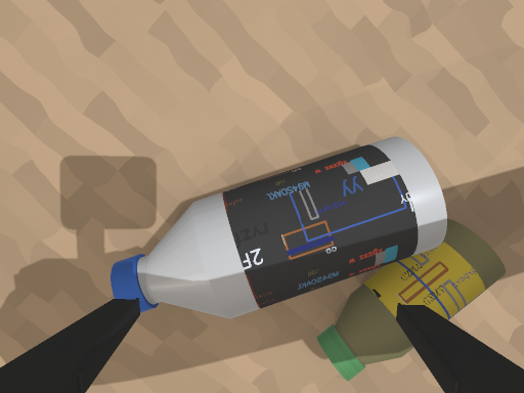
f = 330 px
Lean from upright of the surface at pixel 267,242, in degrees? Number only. 77
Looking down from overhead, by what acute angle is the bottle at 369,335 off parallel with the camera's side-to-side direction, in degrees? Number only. 39
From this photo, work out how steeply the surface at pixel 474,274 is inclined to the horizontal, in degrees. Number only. 3
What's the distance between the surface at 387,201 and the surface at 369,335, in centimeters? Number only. 8.3
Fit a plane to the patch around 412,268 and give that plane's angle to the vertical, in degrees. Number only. 28
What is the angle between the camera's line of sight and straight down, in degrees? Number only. 8
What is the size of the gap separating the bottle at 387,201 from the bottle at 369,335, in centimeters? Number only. 0.5
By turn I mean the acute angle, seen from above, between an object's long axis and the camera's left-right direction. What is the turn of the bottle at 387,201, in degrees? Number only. 18
